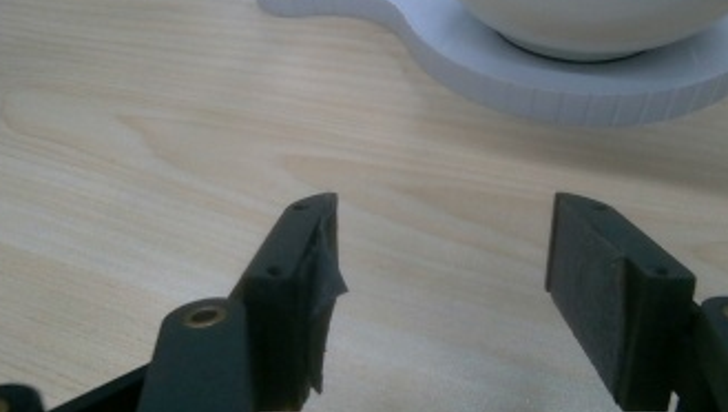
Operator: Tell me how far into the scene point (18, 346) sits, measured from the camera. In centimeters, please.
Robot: It's about 15.2 cm away.
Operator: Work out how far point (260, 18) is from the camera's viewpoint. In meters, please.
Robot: Maybe 0.259 m.
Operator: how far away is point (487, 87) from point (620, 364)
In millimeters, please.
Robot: About 136 mm.
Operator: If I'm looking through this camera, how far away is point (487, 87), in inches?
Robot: About 7.4 in.
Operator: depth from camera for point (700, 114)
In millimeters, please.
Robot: 175 mm or so.
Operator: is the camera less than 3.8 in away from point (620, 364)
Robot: Yes.
